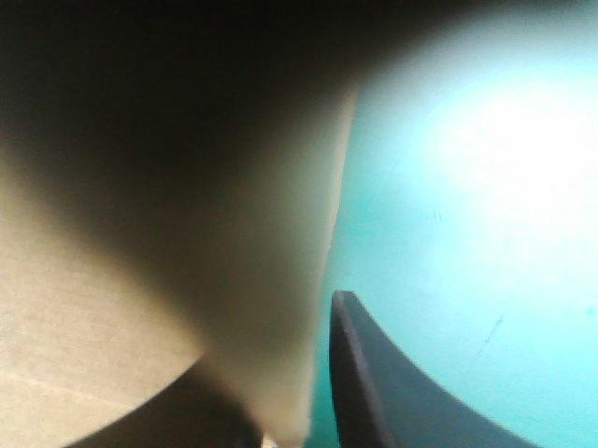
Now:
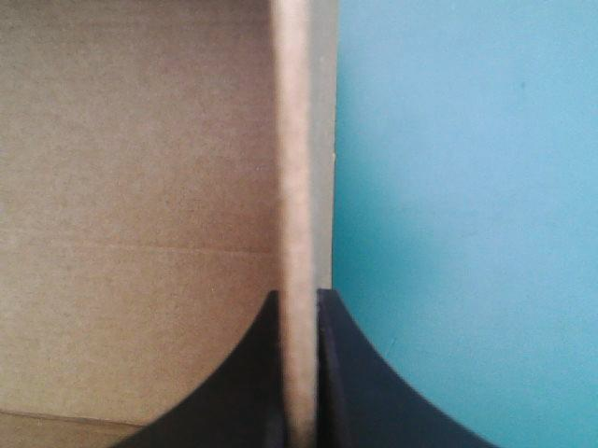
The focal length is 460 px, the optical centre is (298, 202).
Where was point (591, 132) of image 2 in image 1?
out of view
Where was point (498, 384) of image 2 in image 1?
out of view
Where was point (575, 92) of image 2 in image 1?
out of view
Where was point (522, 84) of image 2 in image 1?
out of view
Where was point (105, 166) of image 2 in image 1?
out of view
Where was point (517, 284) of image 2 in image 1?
out of view
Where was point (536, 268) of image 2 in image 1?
out of view
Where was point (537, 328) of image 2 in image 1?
out of view
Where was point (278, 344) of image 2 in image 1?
on the gripper
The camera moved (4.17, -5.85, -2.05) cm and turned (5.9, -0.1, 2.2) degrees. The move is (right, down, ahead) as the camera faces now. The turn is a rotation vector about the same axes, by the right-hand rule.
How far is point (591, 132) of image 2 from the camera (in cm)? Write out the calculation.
Same point in image 1: out of view, so can't triangulate
Depth by eye ≈ 19.1 cm
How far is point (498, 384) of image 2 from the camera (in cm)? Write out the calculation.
Same point in image 1: out of view, so can't triangulate
Depth by eye ≈ 20.8 cm
